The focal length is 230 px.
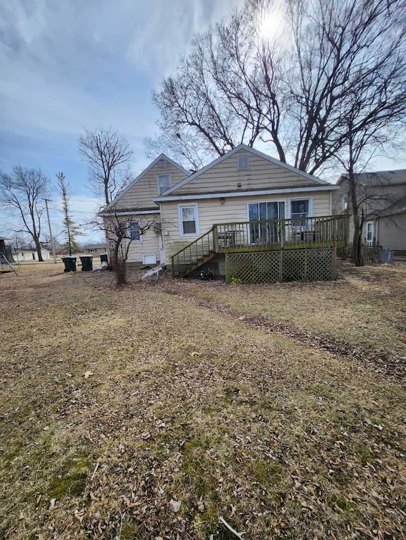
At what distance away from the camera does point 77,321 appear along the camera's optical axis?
5.51 metres

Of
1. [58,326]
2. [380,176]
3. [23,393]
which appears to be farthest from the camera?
[380,176]

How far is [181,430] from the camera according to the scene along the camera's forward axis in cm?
226

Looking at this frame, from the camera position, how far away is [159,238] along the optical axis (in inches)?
615

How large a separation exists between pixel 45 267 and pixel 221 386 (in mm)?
24945

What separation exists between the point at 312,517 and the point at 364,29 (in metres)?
22.0

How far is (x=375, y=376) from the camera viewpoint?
305 cm

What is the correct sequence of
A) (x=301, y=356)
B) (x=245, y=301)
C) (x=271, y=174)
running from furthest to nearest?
(x=271, y=174)
(x=245, y=301)
(x=301, y=356)

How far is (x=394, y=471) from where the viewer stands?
1794 mm

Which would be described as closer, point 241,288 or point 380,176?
point 241,288

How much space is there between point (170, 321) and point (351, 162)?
14725mm

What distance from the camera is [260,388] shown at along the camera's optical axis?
9.39ft

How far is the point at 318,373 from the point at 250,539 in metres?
2.18

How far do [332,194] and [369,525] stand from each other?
12.1 m

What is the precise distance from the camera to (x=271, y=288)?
850cm

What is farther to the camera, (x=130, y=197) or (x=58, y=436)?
(x=130, y=197)

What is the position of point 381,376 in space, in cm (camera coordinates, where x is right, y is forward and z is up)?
(243, 306, -145)

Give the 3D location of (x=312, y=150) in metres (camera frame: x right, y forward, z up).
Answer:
(8.34, 17.19, 9.09)

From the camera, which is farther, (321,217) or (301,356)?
(321,217)

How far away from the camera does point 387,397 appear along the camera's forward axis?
8.71 feet

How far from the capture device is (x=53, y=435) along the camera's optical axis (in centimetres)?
224

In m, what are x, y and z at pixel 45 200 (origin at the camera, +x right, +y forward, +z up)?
(-23.95, 34.38, 10.64)

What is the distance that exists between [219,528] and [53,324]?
5384 millimetres
